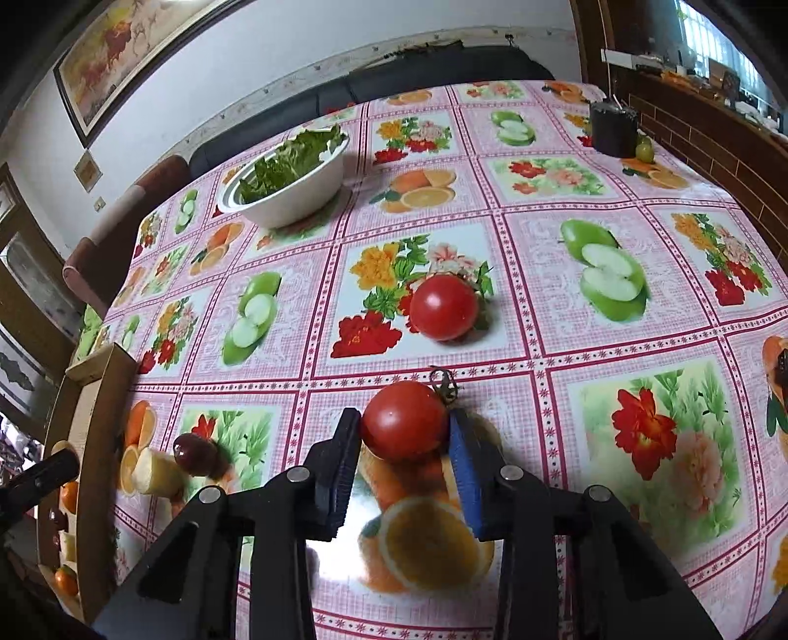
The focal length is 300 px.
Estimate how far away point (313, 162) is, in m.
0.241
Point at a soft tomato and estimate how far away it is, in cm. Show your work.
Position in the image: (444, 305)
Edges: (417, 288), (470, 328)
Size in pixels = √((470 - 417)² + (328 - 288)²) = 66 px
Physical size ≈ 3.2 cm
Distance from the camera = focal length · physical size / size in pixels = 300 · 3.2 / 66 = 14.5 cm
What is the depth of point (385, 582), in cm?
9.5
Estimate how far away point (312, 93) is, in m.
0.999
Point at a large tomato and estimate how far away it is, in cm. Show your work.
Position in the image: (406, 418)
Edges: (384, 387), (421, 455)
Size in pixels = √((421 - 384)² + (455 - 387)²) = 77 px
Physical size ≈ 3.0 cm
Distance from the camera = focal length · physical size / size in pixels = 300 · 3.0 / 77 = 11.7 cm
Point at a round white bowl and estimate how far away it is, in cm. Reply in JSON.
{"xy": [313, 189], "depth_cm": 23.6}
